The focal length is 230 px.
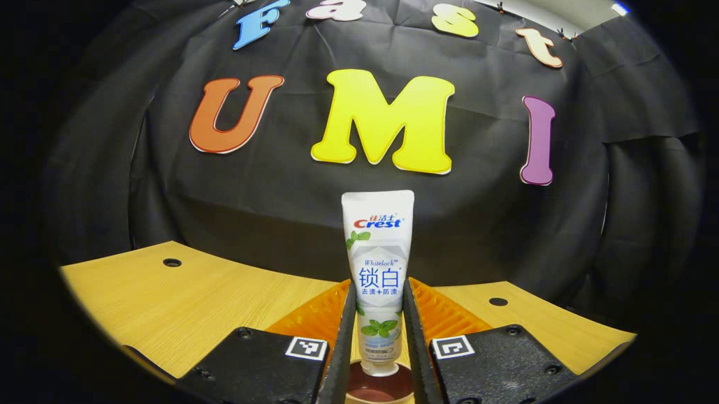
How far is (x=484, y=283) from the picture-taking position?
0.546 meters

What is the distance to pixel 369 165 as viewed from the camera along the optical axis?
1.664 feet

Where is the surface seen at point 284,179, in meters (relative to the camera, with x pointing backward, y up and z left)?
(-0.503, 0.057, 0.177)

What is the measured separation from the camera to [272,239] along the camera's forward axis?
50.3 centimetres

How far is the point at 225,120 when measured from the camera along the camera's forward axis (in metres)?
0.502

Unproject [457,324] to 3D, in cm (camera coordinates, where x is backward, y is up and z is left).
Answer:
(-8.0, -6.4, -4.2)

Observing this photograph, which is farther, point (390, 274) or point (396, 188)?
point (396, 188)

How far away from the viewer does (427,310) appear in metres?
0.097

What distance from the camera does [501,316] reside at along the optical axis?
0.338 m

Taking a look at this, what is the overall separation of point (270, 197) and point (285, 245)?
13.5cm

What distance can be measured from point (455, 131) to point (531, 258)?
48.5 centimetres

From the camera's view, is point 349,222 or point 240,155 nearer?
point 349,222

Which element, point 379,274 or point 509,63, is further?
point 509,63

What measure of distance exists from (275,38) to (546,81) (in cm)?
97.0

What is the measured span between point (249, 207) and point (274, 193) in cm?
7.7

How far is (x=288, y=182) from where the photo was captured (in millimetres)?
503

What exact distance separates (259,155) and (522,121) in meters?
0.725

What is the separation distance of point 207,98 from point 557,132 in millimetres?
1108

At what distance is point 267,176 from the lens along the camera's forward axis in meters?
0.502

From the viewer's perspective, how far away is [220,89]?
496 mm

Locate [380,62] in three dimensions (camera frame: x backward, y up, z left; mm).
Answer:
(-495, 429, -47)
